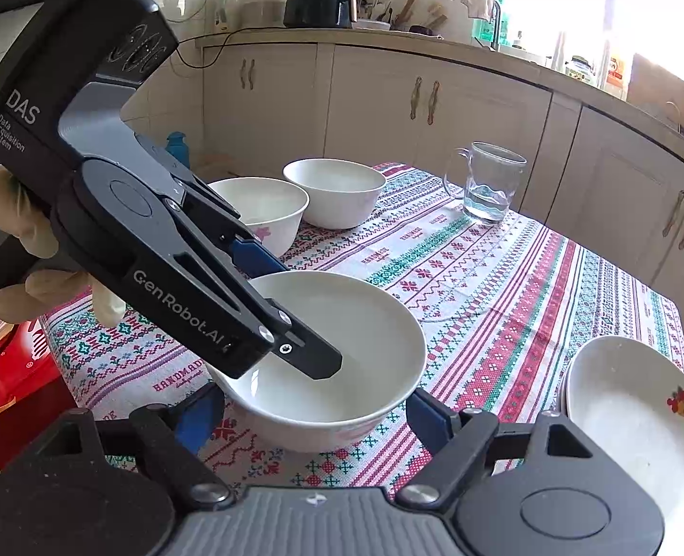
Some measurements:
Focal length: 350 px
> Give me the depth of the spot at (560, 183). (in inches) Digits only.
32.7
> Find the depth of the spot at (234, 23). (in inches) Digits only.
53.2
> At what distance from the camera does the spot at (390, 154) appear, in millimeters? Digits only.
1143
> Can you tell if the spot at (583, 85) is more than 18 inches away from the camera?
Yes.
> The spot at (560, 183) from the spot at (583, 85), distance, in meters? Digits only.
0.292
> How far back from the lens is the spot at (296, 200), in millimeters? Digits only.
329
